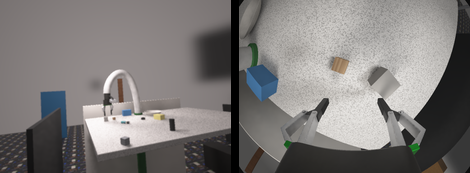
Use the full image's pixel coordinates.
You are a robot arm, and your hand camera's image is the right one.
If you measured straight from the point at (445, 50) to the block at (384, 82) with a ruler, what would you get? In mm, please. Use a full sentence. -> The distance of the point at (445, 50) from the block at (384, 82) is about 243 mm.
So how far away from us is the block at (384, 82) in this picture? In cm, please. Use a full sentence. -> The depth of the block at (384, 82) is 13.0 cm.
